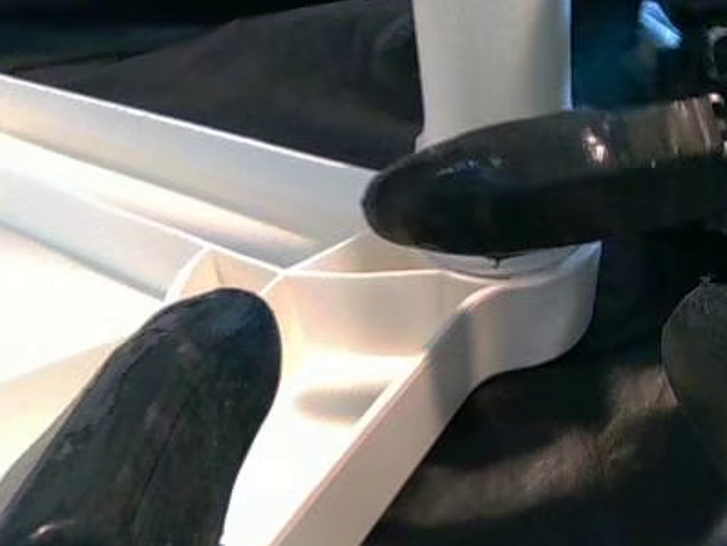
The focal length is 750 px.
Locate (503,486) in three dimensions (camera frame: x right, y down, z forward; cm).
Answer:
(3.7, 5.6, 19.4)

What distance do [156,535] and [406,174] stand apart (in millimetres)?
93

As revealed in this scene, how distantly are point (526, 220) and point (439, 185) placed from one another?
0.018 meters

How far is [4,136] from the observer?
1.227 feet

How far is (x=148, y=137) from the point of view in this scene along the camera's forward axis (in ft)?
1.013

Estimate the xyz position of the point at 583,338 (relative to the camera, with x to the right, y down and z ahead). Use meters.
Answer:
(0.067, 0.020, 0.222)

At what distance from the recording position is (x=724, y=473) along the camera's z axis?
89mm

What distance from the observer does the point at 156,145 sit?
308mm

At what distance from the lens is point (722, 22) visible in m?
0.144

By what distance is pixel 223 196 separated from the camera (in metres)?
0.299

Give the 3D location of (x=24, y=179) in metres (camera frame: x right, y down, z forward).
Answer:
(-0.125, -0.034, 0.280)

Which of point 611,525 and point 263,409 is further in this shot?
point 611,525

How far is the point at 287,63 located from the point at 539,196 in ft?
0.859

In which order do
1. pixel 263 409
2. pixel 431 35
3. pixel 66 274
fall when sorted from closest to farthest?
pixel 263 409
pixel 431 35
pixel 66 274

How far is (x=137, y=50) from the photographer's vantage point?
0.442m

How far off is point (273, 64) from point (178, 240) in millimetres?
174

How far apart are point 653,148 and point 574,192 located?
0.017 meters

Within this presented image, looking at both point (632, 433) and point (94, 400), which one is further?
point (632, 433)

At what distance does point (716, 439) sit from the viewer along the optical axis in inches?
3.54

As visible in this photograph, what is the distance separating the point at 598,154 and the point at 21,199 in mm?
233

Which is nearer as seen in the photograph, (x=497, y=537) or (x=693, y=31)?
(x=693, y=31)

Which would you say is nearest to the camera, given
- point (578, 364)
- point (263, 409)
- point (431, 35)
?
point (263, 409)

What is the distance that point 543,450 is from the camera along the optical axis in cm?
20.0
